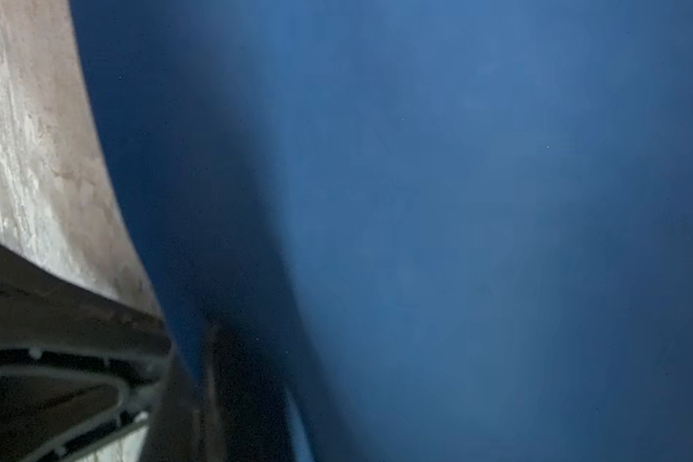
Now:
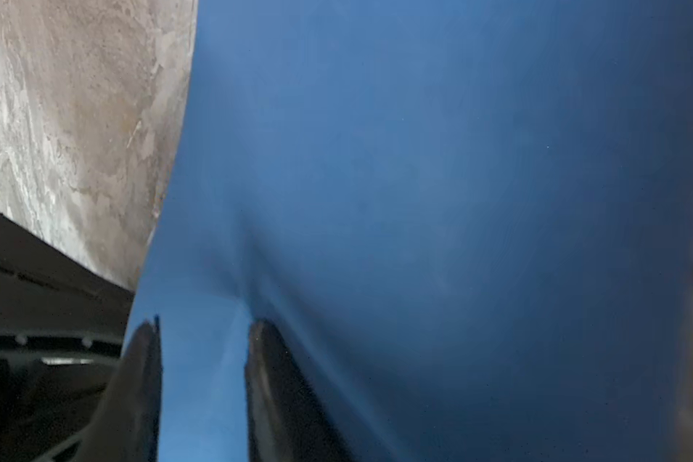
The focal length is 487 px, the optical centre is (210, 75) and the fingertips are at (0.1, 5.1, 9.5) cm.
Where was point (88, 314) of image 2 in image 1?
[38, 320]
